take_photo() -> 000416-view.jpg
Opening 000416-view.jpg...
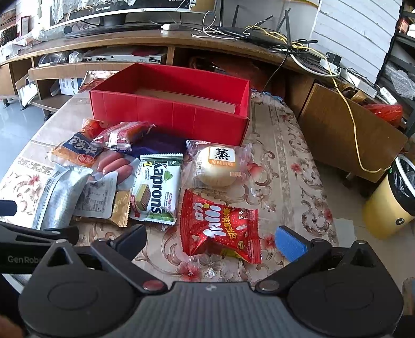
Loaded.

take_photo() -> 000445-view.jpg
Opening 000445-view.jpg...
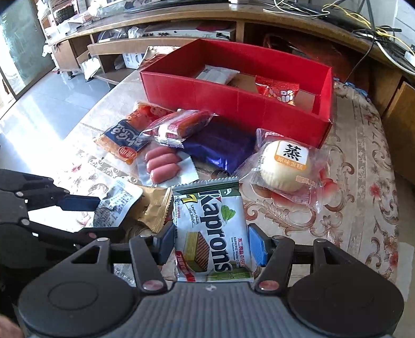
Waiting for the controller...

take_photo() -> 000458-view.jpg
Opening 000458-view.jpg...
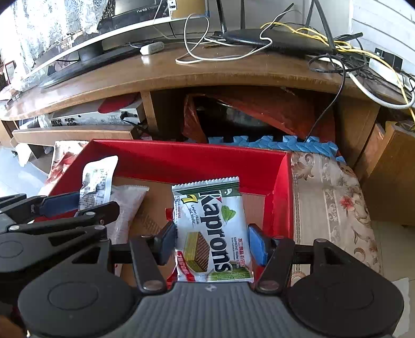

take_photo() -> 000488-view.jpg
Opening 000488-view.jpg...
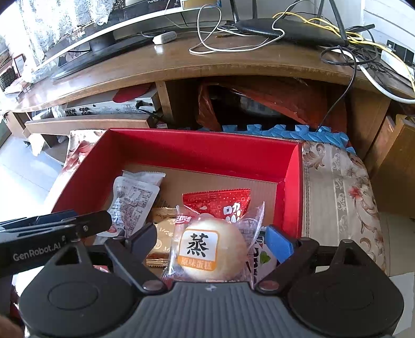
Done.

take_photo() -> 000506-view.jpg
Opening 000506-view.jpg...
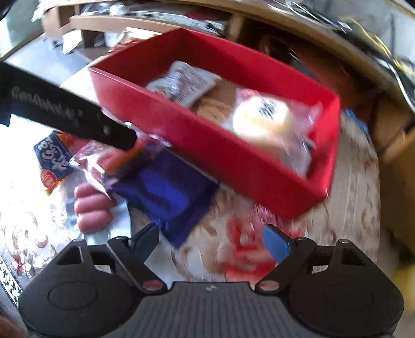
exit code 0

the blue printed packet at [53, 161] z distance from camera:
0.164 m
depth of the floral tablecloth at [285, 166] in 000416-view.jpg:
0.326 m
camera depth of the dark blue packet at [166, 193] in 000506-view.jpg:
0.177 m
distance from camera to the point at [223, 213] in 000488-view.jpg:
0.223 m
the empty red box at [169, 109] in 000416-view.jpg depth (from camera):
0.294 m
